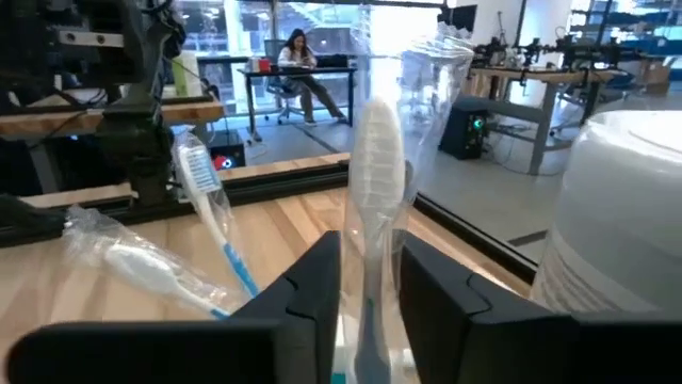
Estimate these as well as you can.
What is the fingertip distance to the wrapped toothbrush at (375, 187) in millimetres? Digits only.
22
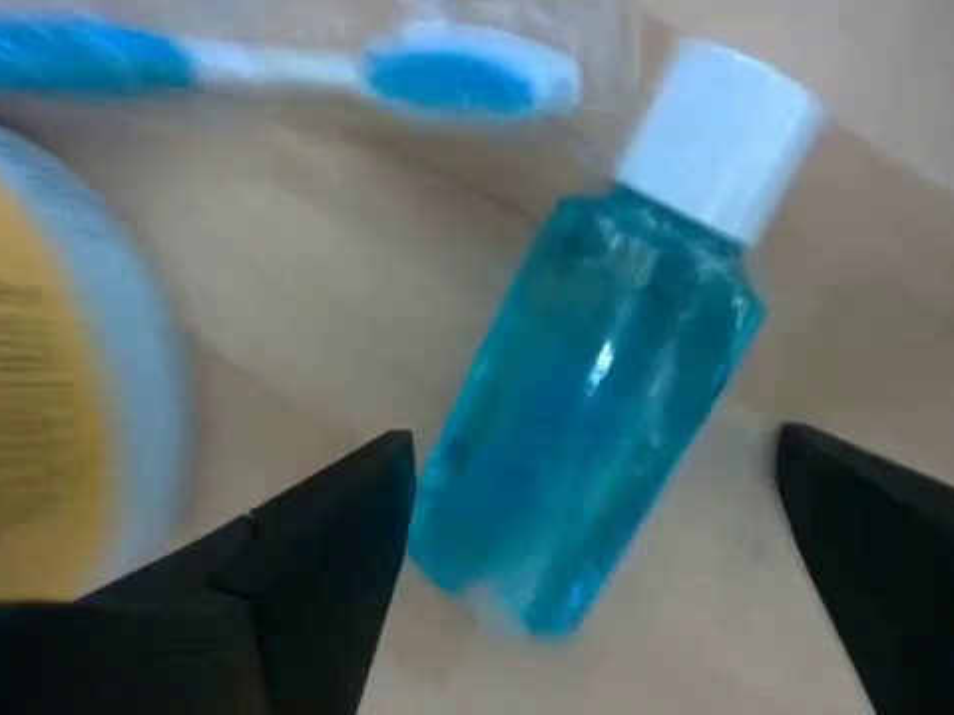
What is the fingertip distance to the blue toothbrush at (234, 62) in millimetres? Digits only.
95
